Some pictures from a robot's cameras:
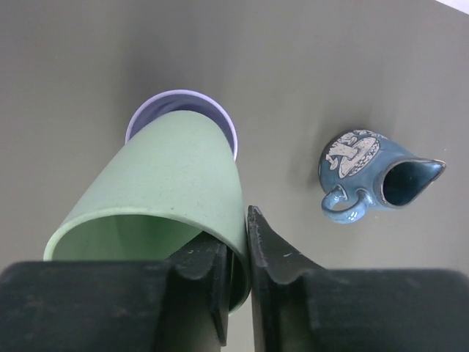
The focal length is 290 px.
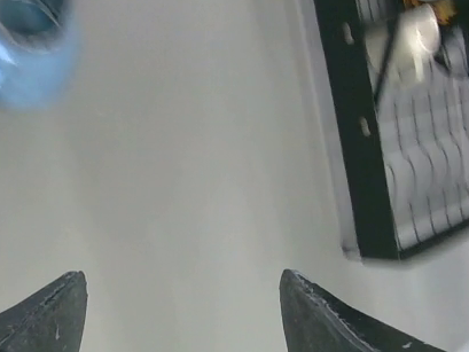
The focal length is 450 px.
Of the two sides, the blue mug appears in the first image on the right.
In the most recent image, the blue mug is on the left.
